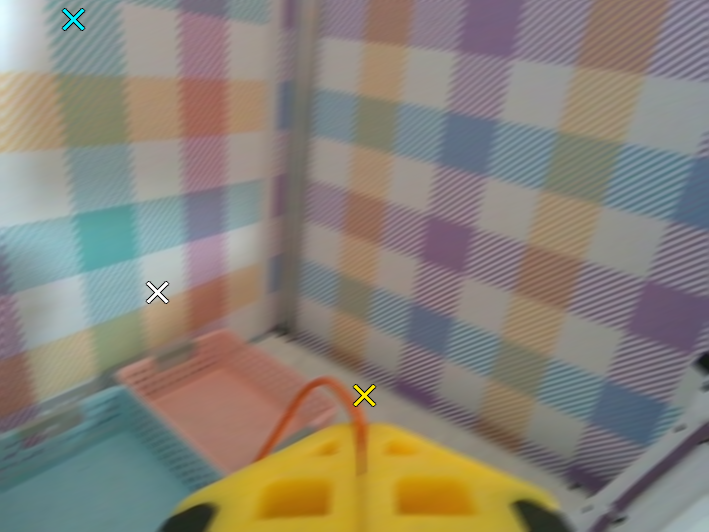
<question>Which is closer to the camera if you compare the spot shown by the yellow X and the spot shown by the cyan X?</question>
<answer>The spot shown by the cyan X.</answer>
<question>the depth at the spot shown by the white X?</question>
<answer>788 mm.</answer>
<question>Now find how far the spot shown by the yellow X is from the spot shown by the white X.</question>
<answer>412 mm.</answer>
